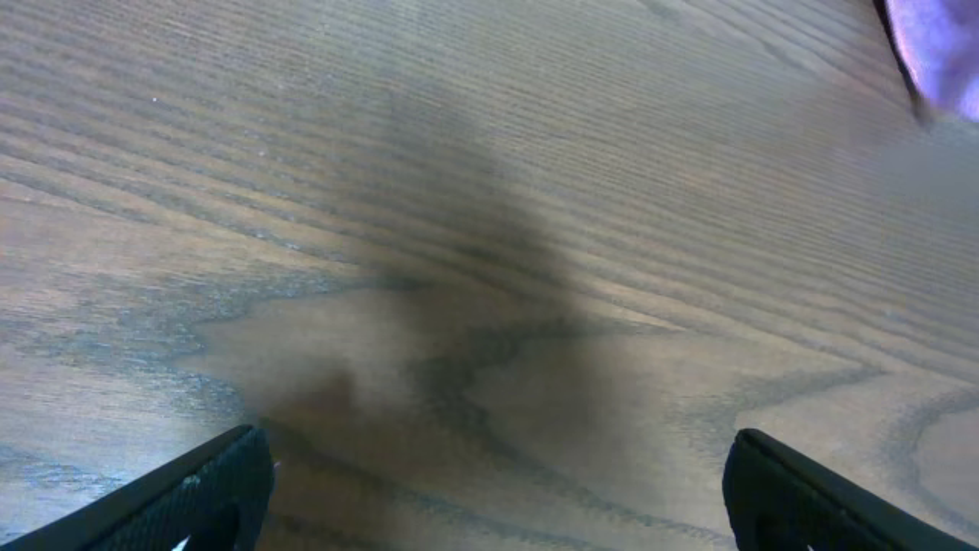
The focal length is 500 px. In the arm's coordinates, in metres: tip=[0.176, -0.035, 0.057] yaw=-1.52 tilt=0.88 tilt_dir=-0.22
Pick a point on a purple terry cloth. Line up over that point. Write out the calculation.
Purple terry cloth: at (939, 84)
Spot straight below the gripper: (420, 459)
Error right in the image ≈ 0.339 m
Error up in the image ≈ 0.245 m
Image right, in the arm's axes = (cos(yaw), sin(yaw)) = (cos(-1.52), sin(-1.52)) = (0.051, -0.999)
Image up, in the arm's axes = (-sin(yaw), cos(yaw)) = (0.999, 0.051)
Move = error right × image right + error up × image up = 0.339 × (0.051, -0.999) + 0.245 × (0.999, 0.051) = (0.262, -0.326) m
New position = tip + move = (0.176, -0.035) + (0.262, -0.326) = (0.438, -0.361) m
Length of the move = √(0.262² + (-0.326)²) = 0.418 m
Already lined up (within 0.02 m)? 0.418 ≥ 0.02, so no
